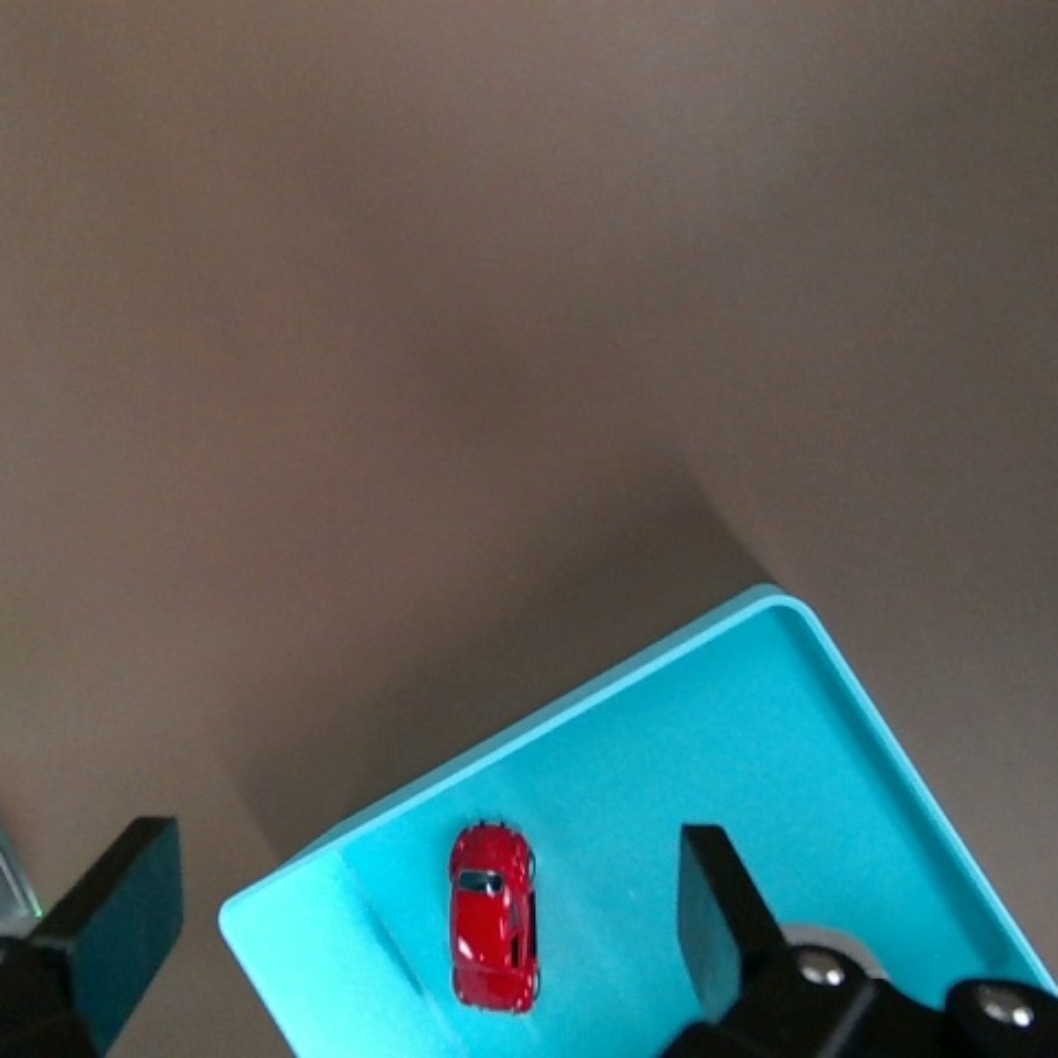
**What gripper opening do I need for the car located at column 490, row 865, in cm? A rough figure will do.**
4 cm

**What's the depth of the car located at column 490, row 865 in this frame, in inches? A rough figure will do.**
15 in

